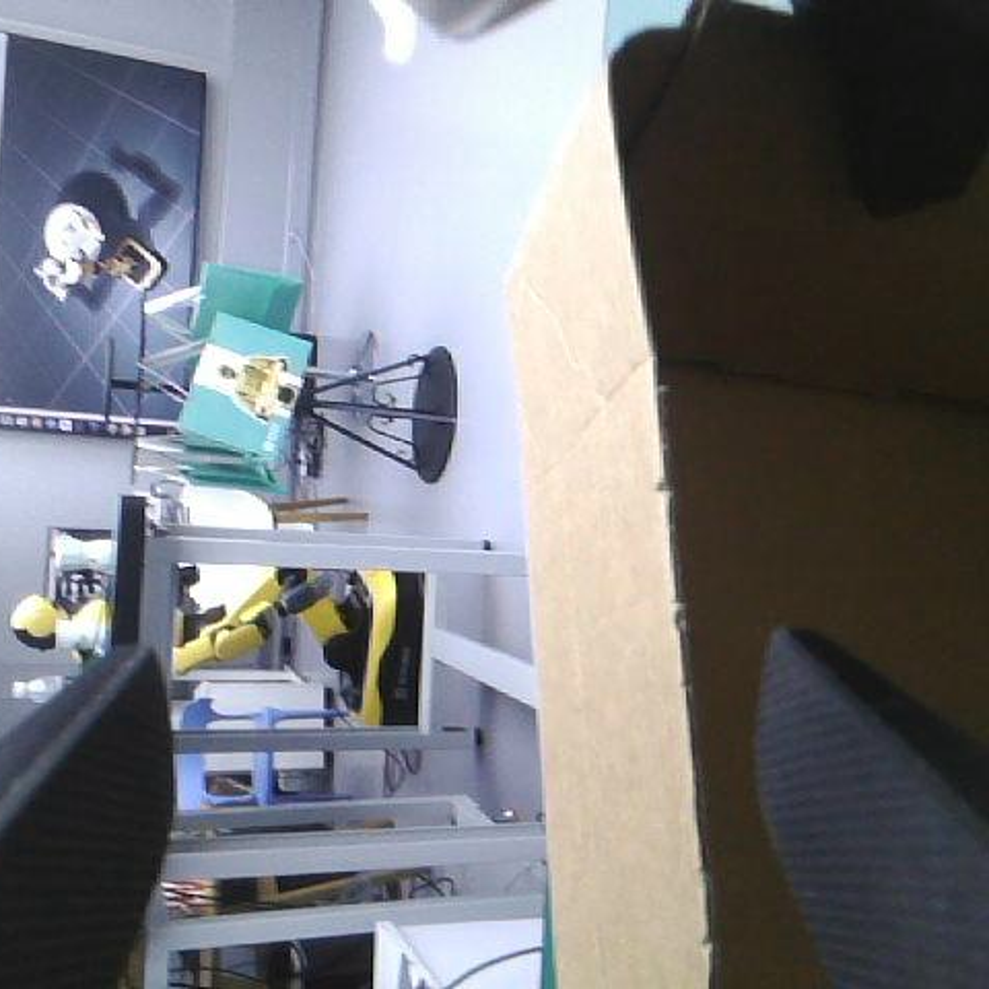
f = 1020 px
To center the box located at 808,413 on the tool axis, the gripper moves 10 cm right and 3 cm down.
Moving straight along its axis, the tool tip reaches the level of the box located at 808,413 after 18 cm.
